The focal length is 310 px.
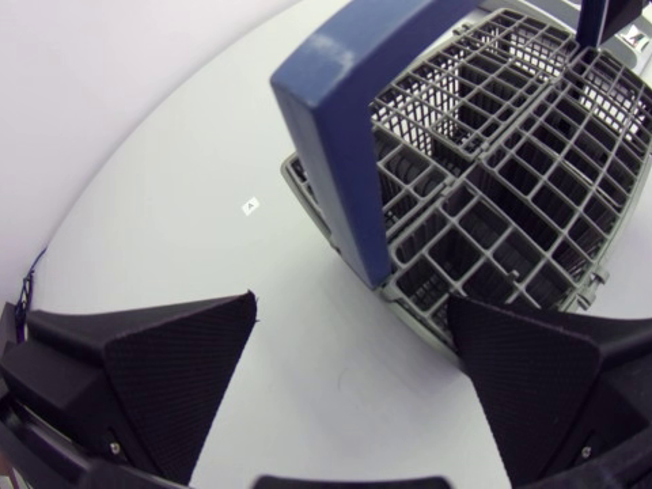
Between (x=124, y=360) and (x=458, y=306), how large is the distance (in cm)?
9.8

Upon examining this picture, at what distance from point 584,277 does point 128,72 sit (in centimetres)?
65.1

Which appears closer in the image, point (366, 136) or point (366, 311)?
point (366, 136)

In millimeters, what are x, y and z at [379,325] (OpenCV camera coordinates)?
(40, 63, 229)

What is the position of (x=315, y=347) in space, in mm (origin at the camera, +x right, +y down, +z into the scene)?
(-9, 83, 238)

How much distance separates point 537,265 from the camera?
98 millimetres

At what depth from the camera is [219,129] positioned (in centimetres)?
38.1

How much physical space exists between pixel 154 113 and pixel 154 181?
19.2 cm

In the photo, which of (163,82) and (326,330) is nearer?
(326,330)

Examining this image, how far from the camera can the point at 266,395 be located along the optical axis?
23.6 cm

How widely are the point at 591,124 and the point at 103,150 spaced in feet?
2.318

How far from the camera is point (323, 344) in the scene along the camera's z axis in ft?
0.779

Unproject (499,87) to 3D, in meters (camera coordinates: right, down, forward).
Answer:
(0.096, -0.087, 0.136)

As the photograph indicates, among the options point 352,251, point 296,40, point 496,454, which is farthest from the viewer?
point 296,40

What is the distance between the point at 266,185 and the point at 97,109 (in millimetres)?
425

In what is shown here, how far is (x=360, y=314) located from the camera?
0.776 ft

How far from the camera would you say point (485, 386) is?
0.253 feet

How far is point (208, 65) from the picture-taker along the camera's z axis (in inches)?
18.73

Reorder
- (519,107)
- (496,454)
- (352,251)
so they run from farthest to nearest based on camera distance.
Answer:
(496,454)
(519,107)
(352,251)

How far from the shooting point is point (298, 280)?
0.265m

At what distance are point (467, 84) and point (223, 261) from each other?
0.262m

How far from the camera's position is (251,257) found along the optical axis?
28.8cm
